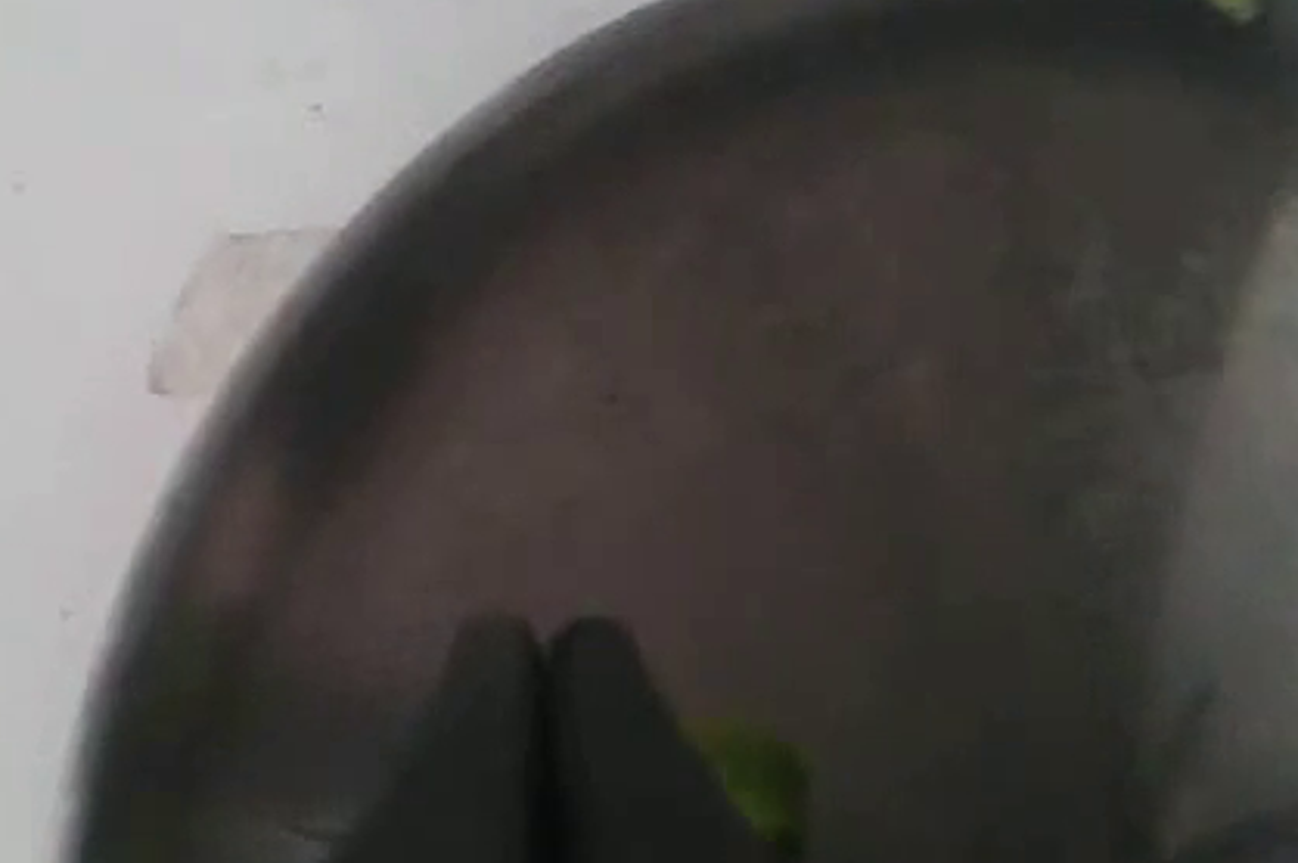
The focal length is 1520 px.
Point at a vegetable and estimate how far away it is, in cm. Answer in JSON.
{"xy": [768, 786], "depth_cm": 18.8}
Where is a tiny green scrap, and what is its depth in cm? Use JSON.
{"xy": [1231, 1], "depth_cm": 22.1}
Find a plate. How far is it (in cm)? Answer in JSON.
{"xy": [839, 367], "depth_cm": 20.8}
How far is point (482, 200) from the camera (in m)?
0.203
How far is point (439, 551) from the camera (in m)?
0.191
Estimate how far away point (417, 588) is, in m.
0.190
